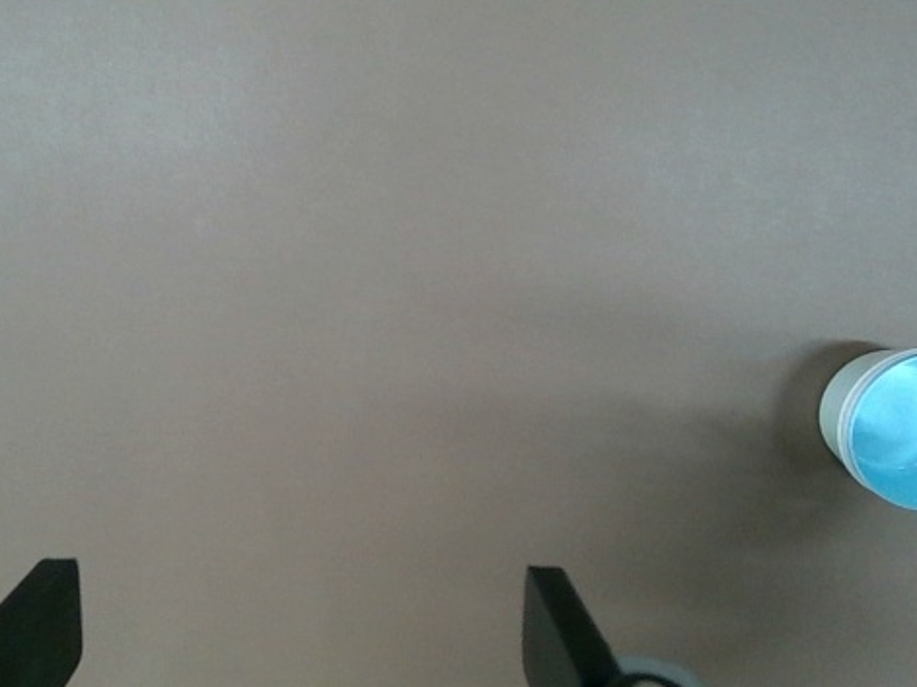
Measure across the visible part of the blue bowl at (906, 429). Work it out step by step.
True size ≈ 11.8 cm
Edges: (892, 351), (892, 503)
Apparent size = 503 - 351 = 152 px
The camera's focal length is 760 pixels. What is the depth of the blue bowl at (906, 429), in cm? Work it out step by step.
Depth = focal length * true size / apparent size = 760 * 11.8 / 152 = 59.0 cm
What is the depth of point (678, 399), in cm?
60.6
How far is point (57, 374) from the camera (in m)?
0.611
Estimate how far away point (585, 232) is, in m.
0.586
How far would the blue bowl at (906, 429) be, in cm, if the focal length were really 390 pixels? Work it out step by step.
Depth = focal length * true size / apparent size = 390 * 11.8 / 152 = 30.3 cm
